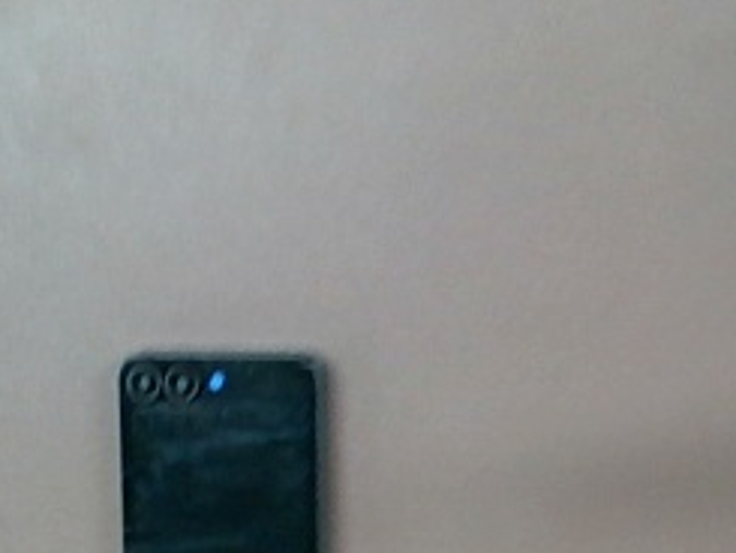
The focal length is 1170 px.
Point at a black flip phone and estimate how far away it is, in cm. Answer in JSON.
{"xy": [223, 434], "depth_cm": 41.7}
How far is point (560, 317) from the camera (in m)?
0.416
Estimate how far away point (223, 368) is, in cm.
41.5
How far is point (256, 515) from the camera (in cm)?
42.1
